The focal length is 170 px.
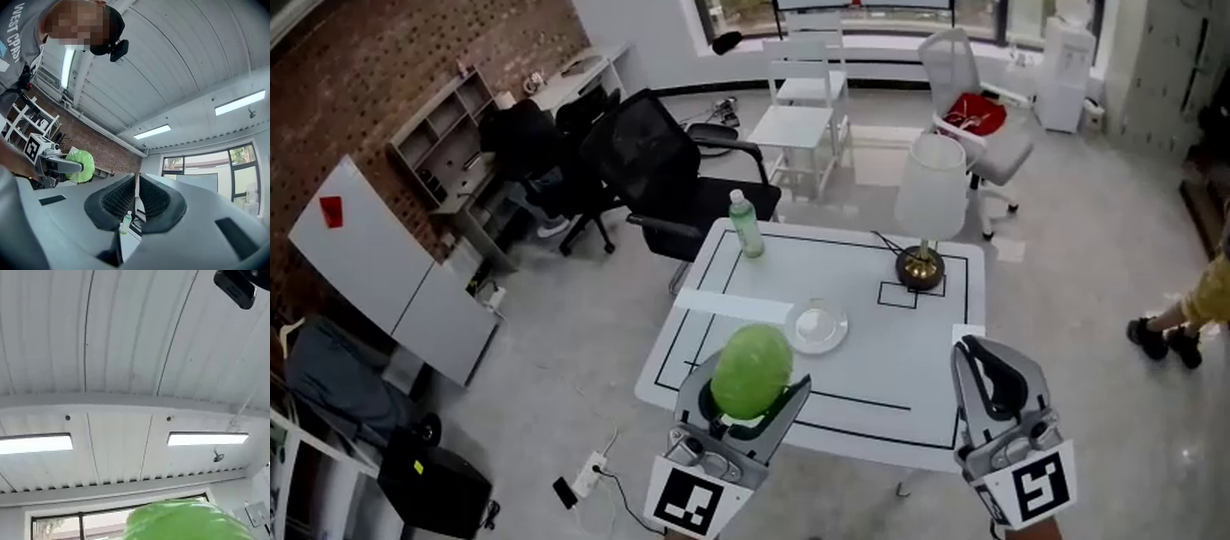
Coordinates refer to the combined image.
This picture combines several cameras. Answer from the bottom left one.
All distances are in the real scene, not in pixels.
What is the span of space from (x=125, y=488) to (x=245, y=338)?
2940 mm

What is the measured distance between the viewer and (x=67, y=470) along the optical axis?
2627 millimetres

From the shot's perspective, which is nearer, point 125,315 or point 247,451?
point 125,315

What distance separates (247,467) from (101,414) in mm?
3647

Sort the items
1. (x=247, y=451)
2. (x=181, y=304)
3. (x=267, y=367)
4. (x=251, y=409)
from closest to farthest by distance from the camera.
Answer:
(x=181, y=304) < (x=267, y=367) < (x=251, y=409) < (x=247, y=451)

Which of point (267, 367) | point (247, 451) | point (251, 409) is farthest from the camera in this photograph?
point (247, 451)

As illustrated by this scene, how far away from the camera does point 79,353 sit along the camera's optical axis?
5.408ft

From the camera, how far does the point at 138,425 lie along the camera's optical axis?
223.0cm

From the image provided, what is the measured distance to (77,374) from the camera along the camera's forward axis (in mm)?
1768

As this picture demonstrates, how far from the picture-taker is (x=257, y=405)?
2126mm

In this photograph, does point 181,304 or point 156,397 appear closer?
point 181,304

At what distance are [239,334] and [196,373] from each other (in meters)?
0.60

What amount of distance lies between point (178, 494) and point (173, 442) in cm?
180.2

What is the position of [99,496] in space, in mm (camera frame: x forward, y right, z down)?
(2834, -704, 1505)

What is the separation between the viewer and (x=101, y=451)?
8.031ft

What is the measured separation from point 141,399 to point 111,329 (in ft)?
2.38

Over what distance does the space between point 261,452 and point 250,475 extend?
80.9cm

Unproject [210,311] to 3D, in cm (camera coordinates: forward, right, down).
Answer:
(143.8, 58.4, -88.1)

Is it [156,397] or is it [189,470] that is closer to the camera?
[156,397]

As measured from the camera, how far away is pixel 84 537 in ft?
8.40

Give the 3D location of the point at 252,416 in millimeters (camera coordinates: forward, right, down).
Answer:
(2017, 1595, 70)

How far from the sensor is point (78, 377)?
1.79m

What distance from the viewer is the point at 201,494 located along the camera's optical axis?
317.5 cm
